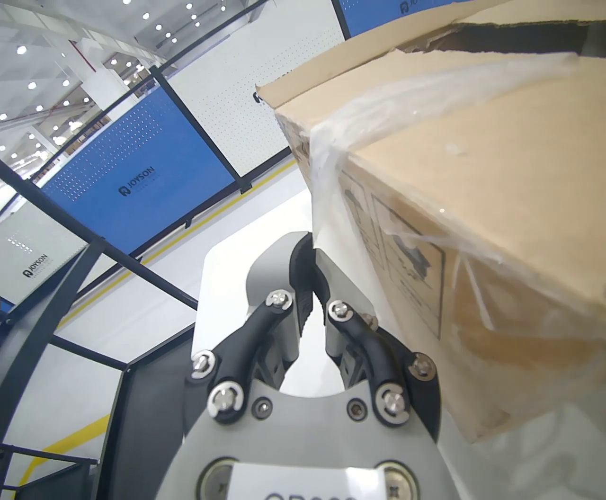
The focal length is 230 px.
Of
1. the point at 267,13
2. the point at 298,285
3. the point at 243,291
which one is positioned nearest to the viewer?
the point at 298,285

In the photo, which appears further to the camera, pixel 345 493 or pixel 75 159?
pixel 75 159

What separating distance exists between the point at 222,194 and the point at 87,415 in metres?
1.933

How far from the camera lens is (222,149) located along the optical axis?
2063 millimetres

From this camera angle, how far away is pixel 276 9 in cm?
159.9

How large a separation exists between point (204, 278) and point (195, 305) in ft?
0.718

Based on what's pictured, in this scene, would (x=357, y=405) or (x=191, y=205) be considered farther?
(x=191, y=205)

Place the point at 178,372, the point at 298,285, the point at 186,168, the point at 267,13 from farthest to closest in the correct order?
the point at 186,168
the point at 267,13
the point at 178,372
the point at 298,285

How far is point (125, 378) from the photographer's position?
0.637 metres

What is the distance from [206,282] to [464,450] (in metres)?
0.410

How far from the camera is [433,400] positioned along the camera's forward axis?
0.062m

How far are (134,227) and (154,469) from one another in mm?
2372

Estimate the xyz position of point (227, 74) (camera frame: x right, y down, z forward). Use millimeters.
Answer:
(-666, -1416, 1756)

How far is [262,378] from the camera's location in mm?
76

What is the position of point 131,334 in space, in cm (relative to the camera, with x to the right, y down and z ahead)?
(-121.6, 57.9, 148.8)

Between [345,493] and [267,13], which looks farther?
[267,13]

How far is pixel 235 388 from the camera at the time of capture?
60 millimetres

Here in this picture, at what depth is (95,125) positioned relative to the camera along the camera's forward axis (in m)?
1.745

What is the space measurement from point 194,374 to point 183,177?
95.96 inches

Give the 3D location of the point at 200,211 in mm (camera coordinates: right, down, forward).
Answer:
(-1143, -410, 2350)

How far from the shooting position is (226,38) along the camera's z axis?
1626mm

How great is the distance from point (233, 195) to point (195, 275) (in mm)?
1062

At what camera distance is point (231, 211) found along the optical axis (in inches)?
84.02
